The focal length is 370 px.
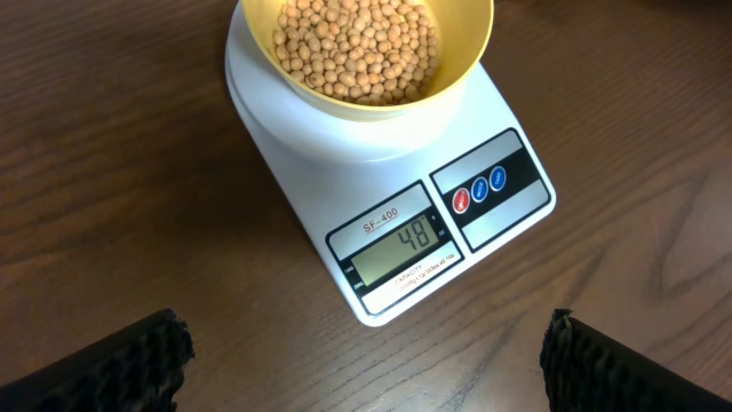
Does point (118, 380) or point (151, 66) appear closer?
point (118, 380)

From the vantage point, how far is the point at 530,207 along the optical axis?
237 mm

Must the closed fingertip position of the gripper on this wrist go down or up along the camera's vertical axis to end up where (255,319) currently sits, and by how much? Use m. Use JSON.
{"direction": "down", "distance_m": 0.033}

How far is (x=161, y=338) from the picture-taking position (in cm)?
8.4

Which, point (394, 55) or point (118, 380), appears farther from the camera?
point (394, 55)

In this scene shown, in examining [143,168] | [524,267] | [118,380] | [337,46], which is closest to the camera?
[118,380]

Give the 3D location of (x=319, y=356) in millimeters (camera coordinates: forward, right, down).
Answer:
(220, -30, 89)

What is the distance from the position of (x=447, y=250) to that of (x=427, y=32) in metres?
0.129

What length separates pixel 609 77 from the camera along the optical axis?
11.19 inches

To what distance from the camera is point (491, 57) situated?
27.2cm

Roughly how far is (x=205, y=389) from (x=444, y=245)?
6.31 inches

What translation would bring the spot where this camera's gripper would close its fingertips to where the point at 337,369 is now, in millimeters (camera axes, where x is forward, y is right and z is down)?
(125, -18, 63)

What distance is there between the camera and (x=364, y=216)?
0.707ft

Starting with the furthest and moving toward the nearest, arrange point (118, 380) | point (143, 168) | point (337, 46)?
point (143, 168) > point (337, 46) > point (118, 380)

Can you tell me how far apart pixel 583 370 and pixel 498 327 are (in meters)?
0.168

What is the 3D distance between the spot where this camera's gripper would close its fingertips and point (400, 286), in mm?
124

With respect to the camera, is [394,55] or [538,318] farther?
[538,318]

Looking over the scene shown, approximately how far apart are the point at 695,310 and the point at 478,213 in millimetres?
179

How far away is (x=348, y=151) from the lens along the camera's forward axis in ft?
0.692

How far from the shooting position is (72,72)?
0.753ft

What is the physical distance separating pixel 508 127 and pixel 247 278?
7.41 inches

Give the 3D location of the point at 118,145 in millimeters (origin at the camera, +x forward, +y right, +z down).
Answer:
(225, -154, -37)

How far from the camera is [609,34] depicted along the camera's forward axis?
29.1 cm

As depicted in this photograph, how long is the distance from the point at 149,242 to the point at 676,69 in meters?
0.406

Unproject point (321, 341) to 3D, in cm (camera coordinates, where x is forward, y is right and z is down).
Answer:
(22.1, -2.8, 8.1)

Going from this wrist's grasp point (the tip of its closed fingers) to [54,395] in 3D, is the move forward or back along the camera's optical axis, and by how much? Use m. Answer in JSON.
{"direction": "back", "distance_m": 0.039}

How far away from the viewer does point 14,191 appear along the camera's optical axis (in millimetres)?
213
